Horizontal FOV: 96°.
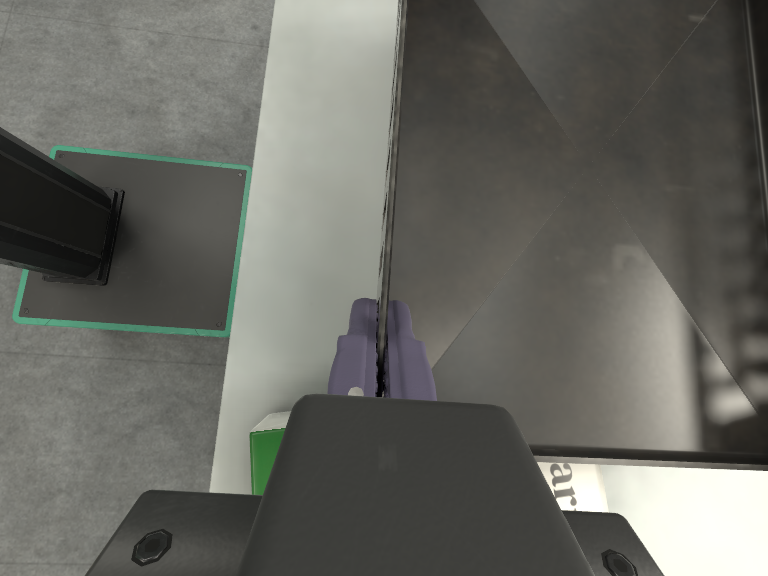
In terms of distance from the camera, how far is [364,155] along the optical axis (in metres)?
0.287

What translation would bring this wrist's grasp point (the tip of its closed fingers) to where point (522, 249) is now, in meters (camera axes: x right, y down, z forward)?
(0.082, -0.035, 0.034)

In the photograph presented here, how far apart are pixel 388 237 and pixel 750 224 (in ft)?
0.813

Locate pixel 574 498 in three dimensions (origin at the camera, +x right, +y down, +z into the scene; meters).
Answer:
(0.116, 0.128, 0.211)

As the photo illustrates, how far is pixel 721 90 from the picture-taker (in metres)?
0.233

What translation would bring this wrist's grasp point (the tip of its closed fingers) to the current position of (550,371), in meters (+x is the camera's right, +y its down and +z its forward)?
(0.095, 0.033, 0.025)

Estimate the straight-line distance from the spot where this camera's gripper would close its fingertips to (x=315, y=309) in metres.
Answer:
0.109

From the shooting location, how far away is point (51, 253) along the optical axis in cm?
60.6

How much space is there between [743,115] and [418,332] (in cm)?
26.5

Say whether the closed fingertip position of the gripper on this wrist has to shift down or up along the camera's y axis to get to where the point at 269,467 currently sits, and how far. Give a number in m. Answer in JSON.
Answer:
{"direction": "down", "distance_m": 0.089}

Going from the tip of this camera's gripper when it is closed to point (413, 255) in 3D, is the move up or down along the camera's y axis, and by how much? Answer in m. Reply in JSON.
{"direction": "up", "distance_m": 0.031}

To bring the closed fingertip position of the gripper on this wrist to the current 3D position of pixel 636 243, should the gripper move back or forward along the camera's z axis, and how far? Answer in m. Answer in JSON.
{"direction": "forward", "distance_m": 0.042}

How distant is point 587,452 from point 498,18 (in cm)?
26.6

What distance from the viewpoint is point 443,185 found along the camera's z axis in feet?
0.664

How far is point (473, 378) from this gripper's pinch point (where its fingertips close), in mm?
65

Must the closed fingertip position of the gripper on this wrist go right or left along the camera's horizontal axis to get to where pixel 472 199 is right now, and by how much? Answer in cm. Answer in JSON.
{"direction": "right", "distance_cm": 5.4}

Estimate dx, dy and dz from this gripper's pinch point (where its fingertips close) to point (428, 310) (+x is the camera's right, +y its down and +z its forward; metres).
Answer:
(0.027, -0.001, 0.023)

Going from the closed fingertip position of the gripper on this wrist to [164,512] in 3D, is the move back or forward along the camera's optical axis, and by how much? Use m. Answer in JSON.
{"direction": "back", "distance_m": 0.115}

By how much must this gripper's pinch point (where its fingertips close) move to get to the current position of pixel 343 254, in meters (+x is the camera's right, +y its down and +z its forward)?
(-0.030, -0.039, 0.105)

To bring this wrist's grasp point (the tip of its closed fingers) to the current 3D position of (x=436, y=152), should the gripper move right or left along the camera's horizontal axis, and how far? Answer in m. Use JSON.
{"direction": "right", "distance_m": 0.033}
